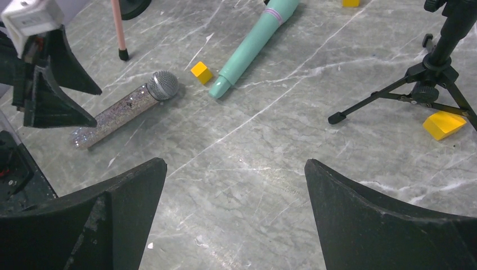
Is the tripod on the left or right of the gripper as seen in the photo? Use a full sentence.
In this image, the tripod sits on the gripper's right.
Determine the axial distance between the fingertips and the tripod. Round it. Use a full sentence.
In the gripper's forward direction, the gap from the tips to the tripod measures 5 inches.
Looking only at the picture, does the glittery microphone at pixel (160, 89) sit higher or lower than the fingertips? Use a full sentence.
In the picture, the glittery microphone at pixel (160, 89) appears higher than the fingertips.
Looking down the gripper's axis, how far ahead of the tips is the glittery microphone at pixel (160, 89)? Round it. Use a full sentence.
The forward distance from the fingertips along the tool axis to the glittery microphone is 10 inches.
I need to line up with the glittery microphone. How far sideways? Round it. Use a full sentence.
The side offset from the fingertips to the glittery microphone works out to 5 inches to the left.
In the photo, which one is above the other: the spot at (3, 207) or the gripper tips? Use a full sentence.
The gripper tips appear above the spot at (3, 207) in the photo.
